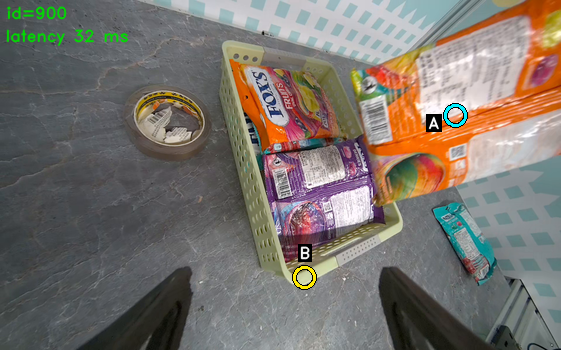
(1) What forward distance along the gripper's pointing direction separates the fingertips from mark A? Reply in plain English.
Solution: The fingertips would draw even with mark A after a forward move of 9.0cm.
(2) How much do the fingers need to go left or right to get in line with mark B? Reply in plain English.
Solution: With respect to the gripper tips, the lateral displacement of mark B is 2.0cm to the right.
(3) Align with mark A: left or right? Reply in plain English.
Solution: Relative to my fingers, mark A is on my right.
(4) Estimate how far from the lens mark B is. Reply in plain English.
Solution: Looking through the camera, mark B is about 18.9cm away.
